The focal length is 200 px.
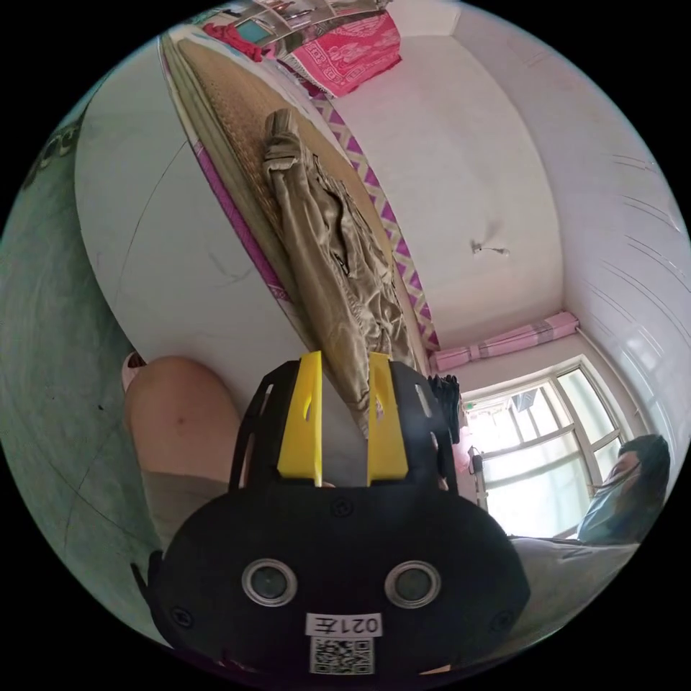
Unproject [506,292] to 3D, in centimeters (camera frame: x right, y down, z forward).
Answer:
(245.7, -91.5, 248.2)

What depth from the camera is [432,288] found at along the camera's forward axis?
2.750 meters

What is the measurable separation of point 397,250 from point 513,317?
2.270 meters

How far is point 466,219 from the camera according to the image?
6.525 ft

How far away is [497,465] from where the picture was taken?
6.391 feet

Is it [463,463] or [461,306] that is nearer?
[463,463]

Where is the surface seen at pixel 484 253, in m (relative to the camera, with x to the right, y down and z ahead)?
(1.875, -1.351, 2.211)

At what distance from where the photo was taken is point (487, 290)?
2.552 meters

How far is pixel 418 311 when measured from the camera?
3.019 m

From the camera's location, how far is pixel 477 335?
3089 millimetres

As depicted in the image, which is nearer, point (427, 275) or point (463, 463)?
point (463, 463)

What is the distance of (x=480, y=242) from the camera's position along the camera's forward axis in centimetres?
213.6

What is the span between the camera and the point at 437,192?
185.3cm

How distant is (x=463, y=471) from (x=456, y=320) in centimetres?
225.3

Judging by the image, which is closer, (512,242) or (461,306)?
(512,242)

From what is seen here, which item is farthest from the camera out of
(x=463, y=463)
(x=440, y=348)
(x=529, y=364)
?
(x=440, y=348)

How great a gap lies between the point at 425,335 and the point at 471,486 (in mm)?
2371

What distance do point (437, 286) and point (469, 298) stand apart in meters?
0.560

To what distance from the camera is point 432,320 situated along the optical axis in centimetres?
309.5

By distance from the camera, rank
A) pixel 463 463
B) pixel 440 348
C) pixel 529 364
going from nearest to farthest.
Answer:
pixel 463 463
pixel 529 364
pixel 440 348

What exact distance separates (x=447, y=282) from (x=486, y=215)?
1106 millimetres

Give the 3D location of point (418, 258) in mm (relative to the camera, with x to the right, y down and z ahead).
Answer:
(975, -1266, 2499)

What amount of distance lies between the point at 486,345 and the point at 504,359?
1.242 ft
